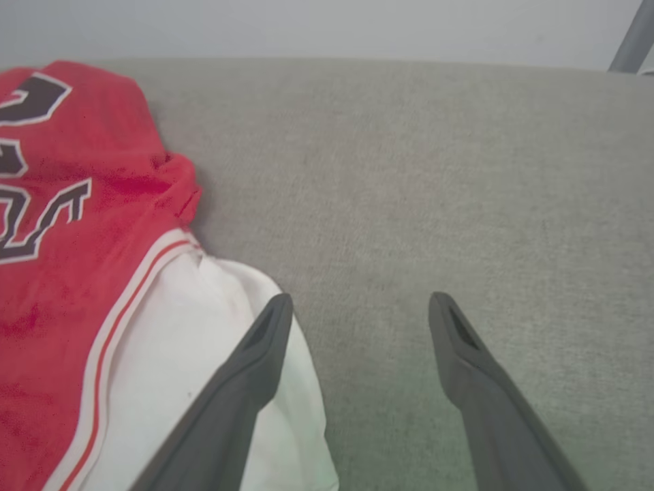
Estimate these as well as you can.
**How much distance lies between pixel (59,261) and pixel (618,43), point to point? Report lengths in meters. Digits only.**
0.639

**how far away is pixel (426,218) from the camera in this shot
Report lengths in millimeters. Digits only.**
210

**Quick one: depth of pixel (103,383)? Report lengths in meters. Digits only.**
0.173

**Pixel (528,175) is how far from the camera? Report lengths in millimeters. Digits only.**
220

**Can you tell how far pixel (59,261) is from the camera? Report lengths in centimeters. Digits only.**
19.8

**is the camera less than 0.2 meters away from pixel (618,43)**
Nope

